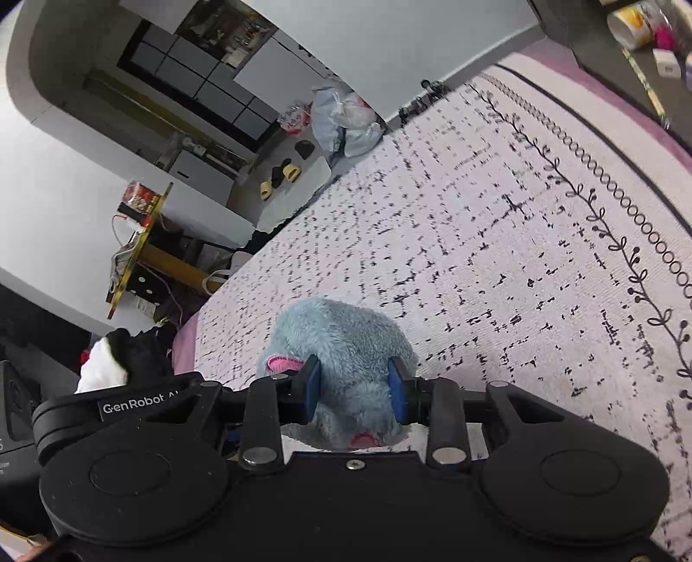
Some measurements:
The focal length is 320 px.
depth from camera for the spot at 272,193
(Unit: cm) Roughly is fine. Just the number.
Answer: 211
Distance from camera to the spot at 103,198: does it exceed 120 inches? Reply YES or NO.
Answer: NO
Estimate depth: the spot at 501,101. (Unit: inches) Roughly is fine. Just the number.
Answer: 13
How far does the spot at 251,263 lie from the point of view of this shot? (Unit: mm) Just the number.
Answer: 663
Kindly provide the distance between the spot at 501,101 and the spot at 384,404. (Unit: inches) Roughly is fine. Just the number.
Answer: 15
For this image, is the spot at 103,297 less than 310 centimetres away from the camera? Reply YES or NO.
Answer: YES
